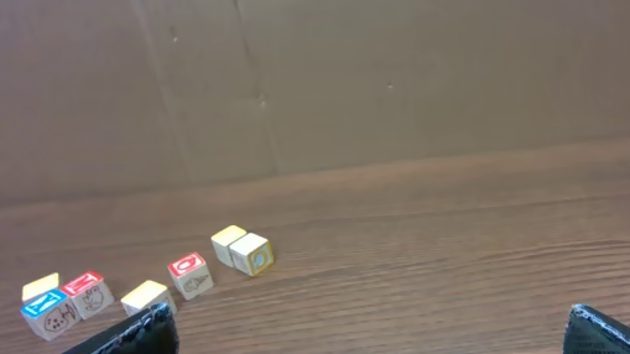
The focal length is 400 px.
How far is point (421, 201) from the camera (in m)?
0.511
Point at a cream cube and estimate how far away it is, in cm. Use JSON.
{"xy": [150, 293], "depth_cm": 36.6}
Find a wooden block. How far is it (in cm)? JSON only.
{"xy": [87, 290], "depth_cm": 38.7}
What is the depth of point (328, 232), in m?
0.477
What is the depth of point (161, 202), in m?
0.613
